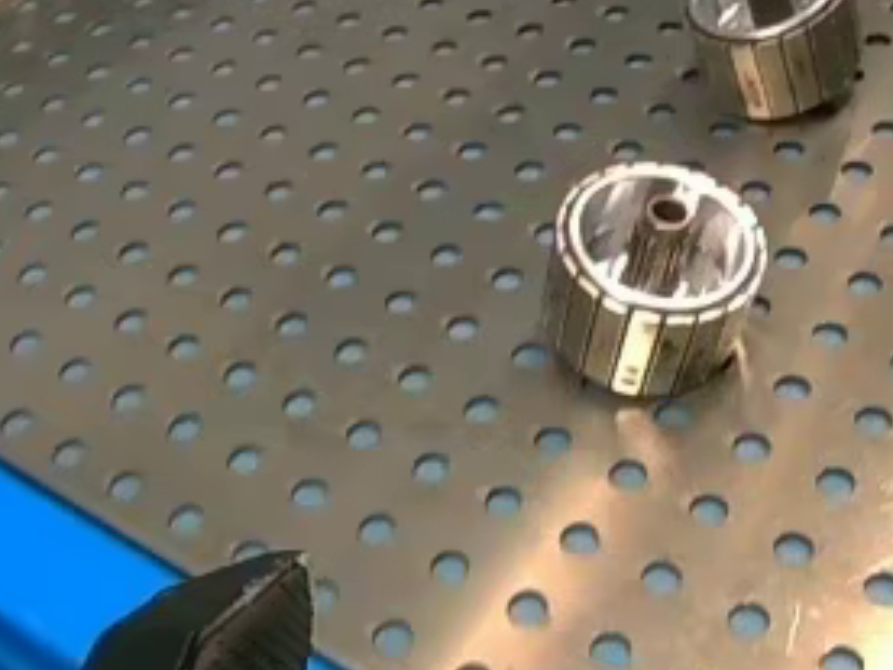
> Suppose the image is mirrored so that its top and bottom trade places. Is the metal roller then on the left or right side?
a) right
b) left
a
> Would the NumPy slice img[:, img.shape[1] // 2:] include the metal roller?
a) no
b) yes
b
